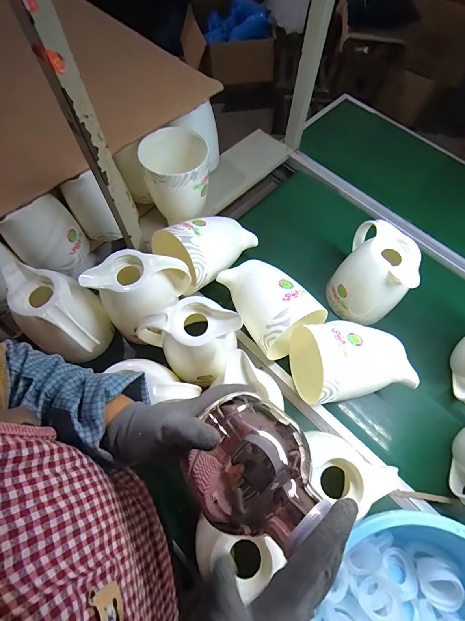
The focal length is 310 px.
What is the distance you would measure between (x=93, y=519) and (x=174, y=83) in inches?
36.52

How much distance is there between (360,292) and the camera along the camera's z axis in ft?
2.121

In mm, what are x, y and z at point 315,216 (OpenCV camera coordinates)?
(233, -266, 870)

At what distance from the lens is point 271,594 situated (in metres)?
0.226

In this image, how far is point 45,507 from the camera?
9.09 inches

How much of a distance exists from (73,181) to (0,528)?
1.912ft

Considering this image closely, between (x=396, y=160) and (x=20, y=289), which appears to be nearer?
(x=20, y=289)

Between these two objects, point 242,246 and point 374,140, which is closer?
point 242,246

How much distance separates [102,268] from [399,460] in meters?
0.739

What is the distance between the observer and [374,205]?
2.885 feet

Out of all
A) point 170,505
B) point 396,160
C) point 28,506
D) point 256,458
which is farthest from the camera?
point 396,160

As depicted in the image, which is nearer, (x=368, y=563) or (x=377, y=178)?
(x=368, y=563)

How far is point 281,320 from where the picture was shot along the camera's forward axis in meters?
0.561

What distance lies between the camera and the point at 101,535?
0.855 feet

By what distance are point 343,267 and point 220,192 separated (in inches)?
14.75

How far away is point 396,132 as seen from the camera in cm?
96.8

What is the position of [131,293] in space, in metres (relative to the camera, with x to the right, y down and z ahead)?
(-0.171, -0.029, 0.523)

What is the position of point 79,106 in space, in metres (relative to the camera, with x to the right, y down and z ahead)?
(-0.204, -0.271, 0.410)

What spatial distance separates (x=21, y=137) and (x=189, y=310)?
0.616m

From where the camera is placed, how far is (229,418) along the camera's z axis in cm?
30.2

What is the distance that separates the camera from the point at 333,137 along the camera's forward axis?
41.18 inches

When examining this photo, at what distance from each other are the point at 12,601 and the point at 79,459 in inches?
4.45

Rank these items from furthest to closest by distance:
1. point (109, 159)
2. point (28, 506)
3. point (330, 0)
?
point (330, 0) → point (109, 159) → point (28, 506)
